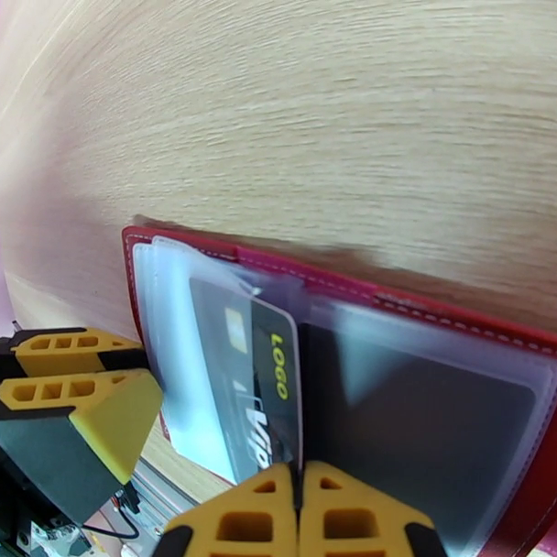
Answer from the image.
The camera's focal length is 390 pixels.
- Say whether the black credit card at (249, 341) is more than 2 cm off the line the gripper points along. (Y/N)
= Y.
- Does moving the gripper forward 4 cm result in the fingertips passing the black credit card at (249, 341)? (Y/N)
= Y.
